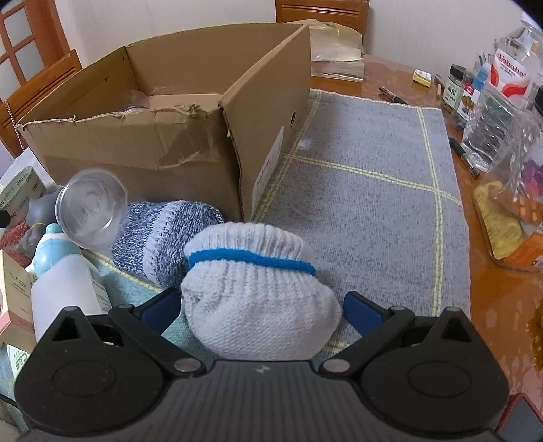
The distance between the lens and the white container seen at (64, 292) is 12.2 cm.
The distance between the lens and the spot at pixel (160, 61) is 28.4 cm.
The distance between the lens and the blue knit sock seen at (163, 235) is 13.6 cm.
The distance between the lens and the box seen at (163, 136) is 11.2 cm.
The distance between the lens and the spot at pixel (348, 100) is 28.9 cm.
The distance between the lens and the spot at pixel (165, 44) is 25.8 cm.
